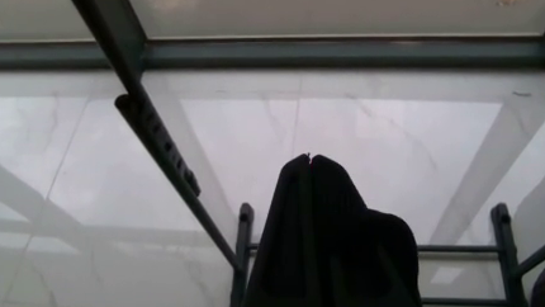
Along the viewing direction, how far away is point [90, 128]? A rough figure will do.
143 centimeters
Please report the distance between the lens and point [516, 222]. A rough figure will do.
113 centimeters
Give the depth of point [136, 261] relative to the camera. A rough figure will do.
117 centimeters
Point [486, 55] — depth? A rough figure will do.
136 centimeters
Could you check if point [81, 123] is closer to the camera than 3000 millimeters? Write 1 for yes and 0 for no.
1
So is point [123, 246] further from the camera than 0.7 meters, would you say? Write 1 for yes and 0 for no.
1
